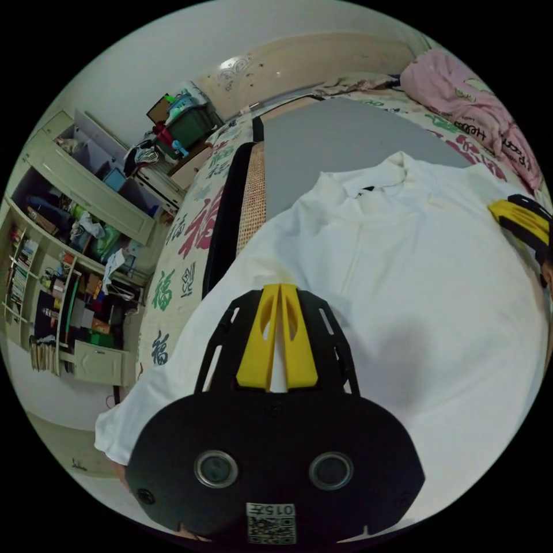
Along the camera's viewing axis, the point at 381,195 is 21.7 cm out.
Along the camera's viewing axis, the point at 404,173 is 21.7 cm out.
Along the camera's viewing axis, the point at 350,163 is 31.5 cm out.
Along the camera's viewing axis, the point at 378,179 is 24.2 cm out.
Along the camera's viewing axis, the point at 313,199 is 27.2 cm out.
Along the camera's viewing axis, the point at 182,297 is 41.1 cm out.
